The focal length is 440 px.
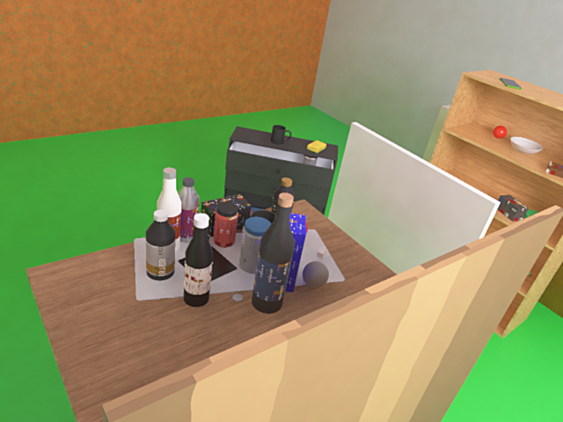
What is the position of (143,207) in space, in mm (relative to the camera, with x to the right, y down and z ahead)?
(-867, -19, 2767)

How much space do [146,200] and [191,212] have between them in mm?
1803

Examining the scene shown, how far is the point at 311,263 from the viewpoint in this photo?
1.112 meters

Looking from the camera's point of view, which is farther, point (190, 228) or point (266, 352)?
point (190, 228)

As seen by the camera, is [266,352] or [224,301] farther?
[224,301]

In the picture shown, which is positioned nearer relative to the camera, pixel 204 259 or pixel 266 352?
pixel 266 352

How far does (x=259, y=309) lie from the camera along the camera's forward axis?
103.3 centimetres

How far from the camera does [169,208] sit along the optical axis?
1087 mm

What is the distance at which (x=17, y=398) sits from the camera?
1618 millimetres

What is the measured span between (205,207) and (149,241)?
9.91 inches

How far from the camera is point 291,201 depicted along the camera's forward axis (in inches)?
35.54

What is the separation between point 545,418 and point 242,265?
1.641 m

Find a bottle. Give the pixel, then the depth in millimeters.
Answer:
(188, 208), 1151 millimeters

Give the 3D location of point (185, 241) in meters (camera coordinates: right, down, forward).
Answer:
(-0.265, 0.083, 1.207)

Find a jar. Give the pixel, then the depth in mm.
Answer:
(225, 224), 1166 mm

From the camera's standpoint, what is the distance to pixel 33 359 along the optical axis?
1764mm

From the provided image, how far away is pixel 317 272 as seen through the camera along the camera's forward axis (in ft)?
3.584

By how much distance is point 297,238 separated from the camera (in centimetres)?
101.6

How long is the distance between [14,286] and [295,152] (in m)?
1.503
